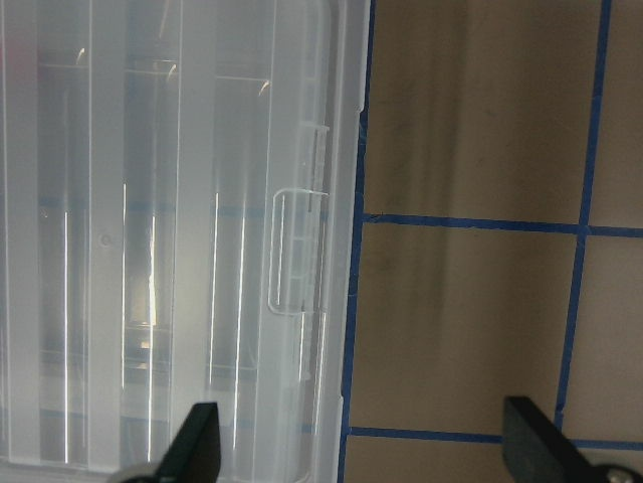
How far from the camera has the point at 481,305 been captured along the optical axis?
1.642ft

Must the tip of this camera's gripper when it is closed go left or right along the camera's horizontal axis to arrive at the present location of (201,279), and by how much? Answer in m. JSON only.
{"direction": "left", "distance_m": 0.125}

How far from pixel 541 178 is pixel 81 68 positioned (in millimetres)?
455

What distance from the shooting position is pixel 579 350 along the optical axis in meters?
0.505

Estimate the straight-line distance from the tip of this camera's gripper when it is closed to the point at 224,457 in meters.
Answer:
0.347

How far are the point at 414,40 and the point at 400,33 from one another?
0.052 feet

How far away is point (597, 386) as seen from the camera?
0.509 m

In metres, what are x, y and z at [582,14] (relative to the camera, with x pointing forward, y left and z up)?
(0.465, -0.259, 0.227)

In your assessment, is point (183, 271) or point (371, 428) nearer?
point (183, 271)

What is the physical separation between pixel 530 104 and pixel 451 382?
0.305 meters

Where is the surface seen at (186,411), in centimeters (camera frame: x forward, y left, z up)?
(44.4, 13.0, -16.1)

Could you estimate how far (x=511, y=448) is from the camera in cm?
13.9

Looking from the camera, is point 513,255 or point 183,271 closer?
point 183,271

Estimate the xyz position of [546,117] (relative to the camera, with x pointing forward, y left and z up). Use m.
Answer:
(0.477, -0.227, 0.127)

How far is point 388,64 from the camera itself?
1.553 ft

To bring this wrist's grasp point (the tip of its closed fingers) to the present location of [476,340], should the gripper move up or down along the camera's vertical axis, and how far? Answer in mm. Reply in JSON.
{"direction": "down", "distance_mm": 49}

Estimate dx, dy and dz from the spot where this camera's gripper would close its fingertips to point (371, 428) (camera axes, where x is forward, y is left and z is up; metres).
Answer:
(0.358, -0.041, -0.149)

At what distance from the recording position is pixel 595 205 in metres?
0.487

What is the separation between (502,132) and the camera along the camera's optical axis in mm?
480

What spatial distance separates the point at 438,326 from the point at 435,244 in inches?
3.53

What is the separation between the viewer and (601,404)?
0.511 m

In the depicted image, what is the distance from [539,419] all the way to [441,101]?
0.403m

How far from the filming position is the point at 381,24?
46.9 centimetres

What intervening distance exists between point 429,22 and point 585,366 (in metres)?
0.399
